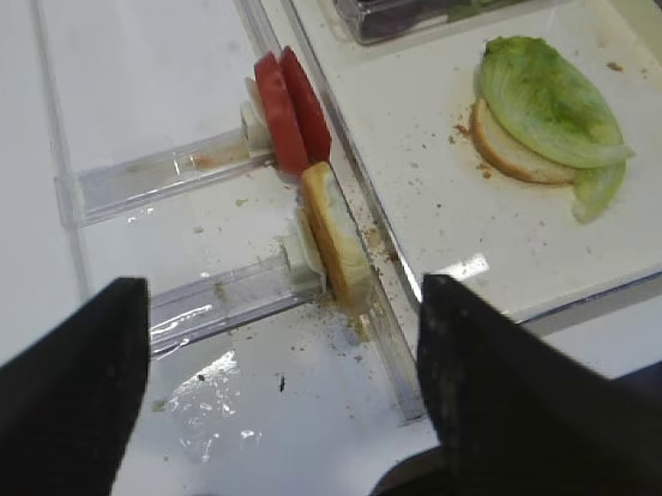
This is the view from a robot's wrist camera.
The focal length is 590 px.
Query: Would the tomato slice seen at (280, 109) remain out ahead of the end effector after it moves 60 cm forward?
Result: No
